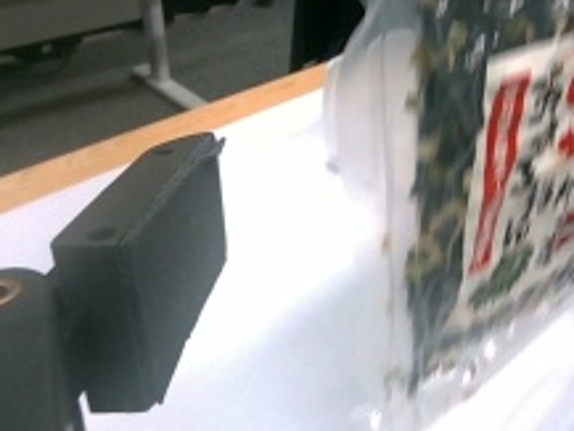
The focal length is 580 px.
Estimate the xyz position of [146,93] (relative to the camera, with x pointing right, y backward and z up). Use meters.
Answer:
(-0.459, -1.989, 0.409)

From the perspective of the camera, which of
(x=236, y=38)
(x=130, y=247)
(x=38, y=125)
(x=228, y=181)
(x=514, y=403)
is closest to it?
(x=130, y=247)

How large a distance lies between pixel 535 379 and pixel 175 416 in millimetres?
208

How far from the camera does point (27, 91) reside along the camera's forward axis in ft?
6.498

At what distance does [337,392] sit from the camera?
0.333 metres

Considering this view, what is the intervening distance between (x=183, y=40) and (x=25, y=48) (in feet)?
1.808

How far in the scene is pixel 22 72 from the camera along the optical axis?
2077mm

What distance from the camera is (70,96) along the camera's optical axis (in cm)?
195.6

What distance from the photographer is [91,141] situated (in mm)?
1746

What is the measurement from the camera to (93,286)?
78 millimetres

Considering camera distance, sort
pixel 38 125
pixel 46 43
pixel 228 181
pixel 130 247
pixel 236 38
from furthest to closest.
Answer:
1. pixel 236 38
2. pixel 46 43
3. pixel 38 125
4. pixel 228 181
5. pixel 130 247

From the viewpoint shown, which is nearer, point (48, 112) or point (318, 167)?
point (318, 167)

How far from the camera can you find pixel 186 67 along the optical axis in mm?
2115

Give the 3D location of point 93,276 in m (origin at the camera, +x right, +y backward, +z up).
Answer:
(-0.024, -0.077, -0.008)

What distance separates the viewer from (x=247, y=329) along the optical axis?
0.369 m

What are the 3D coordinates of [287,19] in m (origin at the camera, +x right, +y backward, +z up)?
(0.005, -2.525, 0.865)

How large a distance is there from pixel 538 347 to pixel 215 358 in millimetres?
202

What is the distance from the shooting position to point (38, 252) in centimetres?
42.3

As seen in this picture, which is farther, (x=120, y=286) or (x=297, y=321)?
(x=297, y=321)

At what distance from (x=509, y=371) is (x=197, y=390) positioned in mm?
184

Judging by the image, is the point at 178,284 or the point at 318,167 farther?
the point at 318,167

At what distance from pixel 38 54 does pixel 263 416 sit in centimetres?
205.2

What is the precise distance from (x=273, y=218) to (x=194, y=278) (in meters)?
0.359
